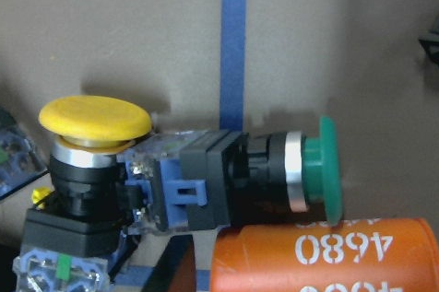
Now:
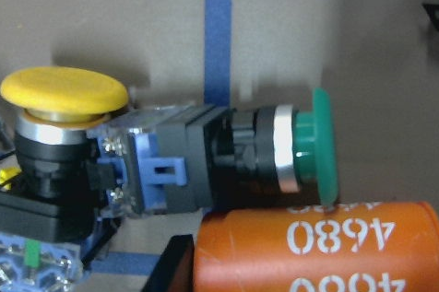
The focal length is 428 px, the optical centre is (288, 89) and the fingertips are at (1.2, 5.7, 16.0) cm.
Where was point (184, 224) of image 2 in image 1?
[201, 238]
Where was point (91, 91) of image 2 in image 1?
[120, 120]
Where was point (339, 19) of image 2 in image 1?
[343, 52]
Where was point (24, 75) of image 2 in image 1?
[60, 104]
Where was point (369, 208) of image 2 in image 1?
[370, 224]
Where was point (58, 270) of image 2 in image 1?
[87, 282]
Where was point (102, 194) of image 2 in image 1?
[129, 213]
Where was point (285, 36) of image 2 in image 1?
[294, 67]
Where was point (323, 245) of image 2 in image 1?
[327, 256]
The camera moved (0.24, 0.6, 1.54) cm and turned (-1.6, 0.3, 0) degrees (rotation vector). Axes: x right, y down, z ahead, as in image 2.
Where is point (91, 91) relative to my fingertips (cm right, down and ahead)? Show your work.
Match in image 1: (120, 120)
Lens distortion: small
Without the rotation = (120, 120) rotated by (1.6, -0.3, 0) degrees = (118, 108)
Parallax in x = 118 - 91 = 27 px
Pixels from centre = 118 - 288 = -170 px
Depth = (focal length × move right - pixels from centre × move ahead) / parallax = (428 × 0.24 - (-170) × 1.54) / 27 = (102.72 - (-261.8)) / 27 = 364.52 / 27 = 13.5 cm
Right of the camera = (x - centre x) × depth / focal length = (91 - 288) × 13.5 / 428 = -6.2 cm
Down from the camera = (y - centre y) × depth / focal length = (91 - 89) × 13.5 / 428 = 0.1 cm
Offset = (right, down, depth) - fingertips = (-6.2, 0.1, 13.5) - (1.2, 5.7, 16.0) = (-7.4, -5.6, -2.5) cm
Between the fingers? no
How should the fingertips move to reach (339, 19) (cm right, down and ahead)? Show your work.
Match in image 1: (343, 52)
Lens distortion: small
Without the rotation = (343, 52) rotated by (1.6, -0.3, 0) degrees = (341, 40)
Parallax in y = 40 - 19 = 21 px
Pixels from centre = 40 - 89 = -49 px
Depth = (focal length × move down - pixels from centre × move ahead) / parallax = (428 × 0.6 - (-49) × 1.54) / 21 = (256.8 - (-75.46)) / 21 = 332.26 / 21 = 15.8 cm
Right of the camera = (x - centre x) × depth / focal length = (339 - 288) × 15.8 / 428 = 1.9 cm
Down from the camera = (y - centre y) × depth / focal length = (19 - 89) × 15.8 / 428 = -2.6 cm
Offset = (right, down, depth) - fingertips = (1.9, -2.6, 15.8) - (1.2, 5.7, 16.0) = (0.7, -8.3, -0.2) cm
Between the fingers? no
